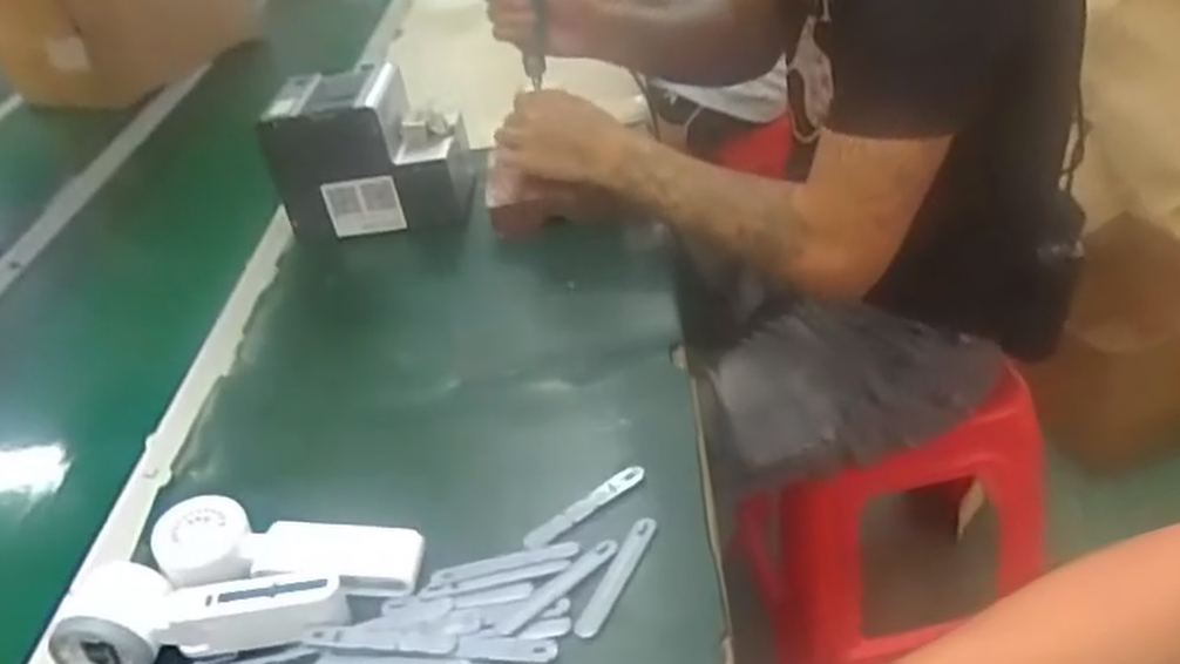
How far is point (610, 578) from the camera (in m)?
0.57
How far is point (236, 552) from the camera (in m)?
0.57
